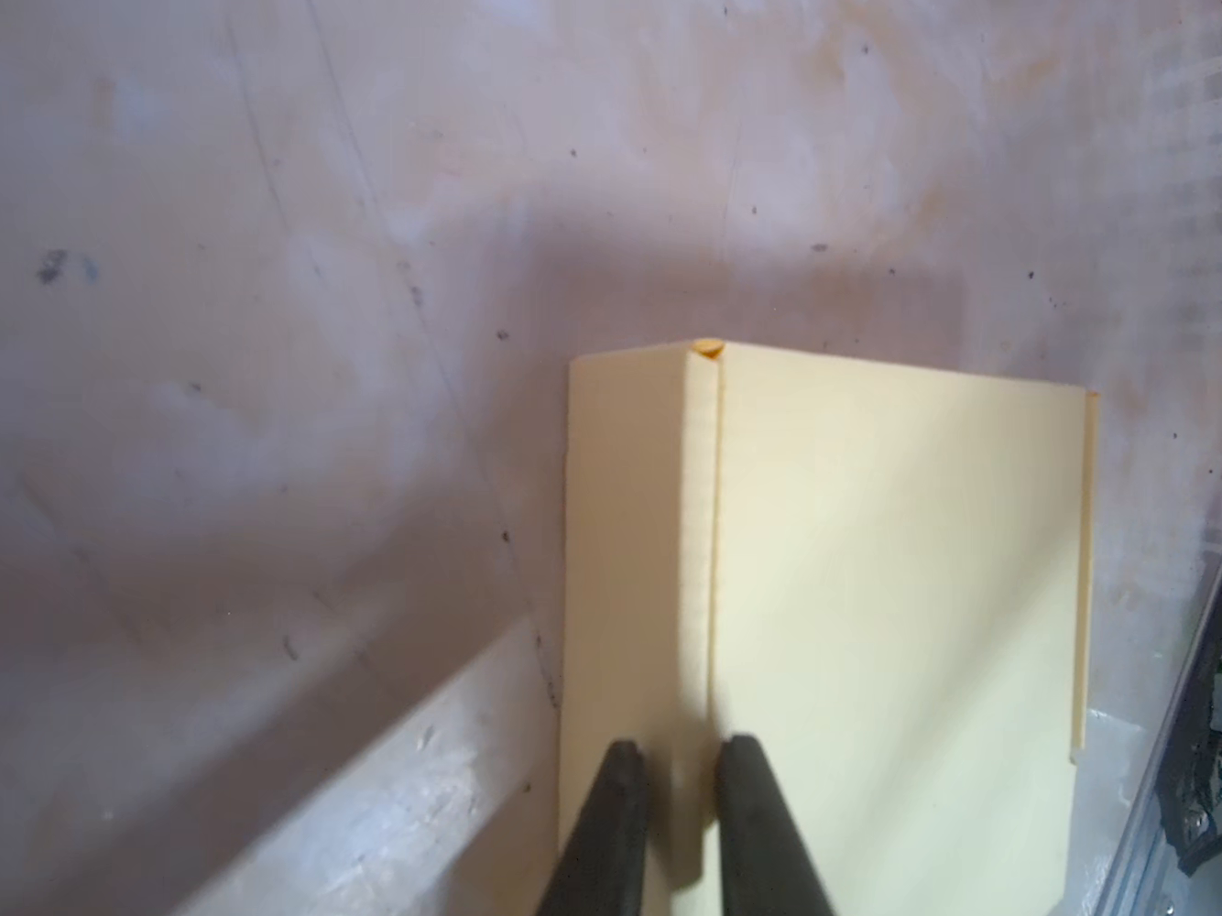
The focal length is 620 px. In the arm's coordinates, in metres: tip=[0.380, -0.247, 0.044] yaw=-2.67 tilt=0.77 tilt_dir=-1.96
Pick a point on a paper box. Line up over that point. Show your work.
Paper box: at (885, 594)
Spot straight below the gripper: (676, 782)
Offset right in the picture ≈ 0.048 m
Offset up in the picture ≈ 0.021 m
Picture right, in the arm's axes = (cos(yaw), sin(yaw)) = (cos(-2.67), sin(-2.67)) = (-0.891, -0.454)
Picture up, in the arm's axes = (-sin(yaw), cos(yaw)) = (0.454, -0.891)
Move = offset right * picture right + offset up * picture up = 0.048 * (-0.891, -0.454) + 0.021 * (0.454, -0.891) = (-0.033, -0.041) m
New position = tip + move = (0.380, -0.247) + (-0.033, -0.041) = (0.347, -0.288) m
Length of the move = sqrt((-0.033)^2 + (-0.041)^2) = 0.053 m
Lined up to begin with (within 0.02 m)? 0.053 >= 0.02, so no
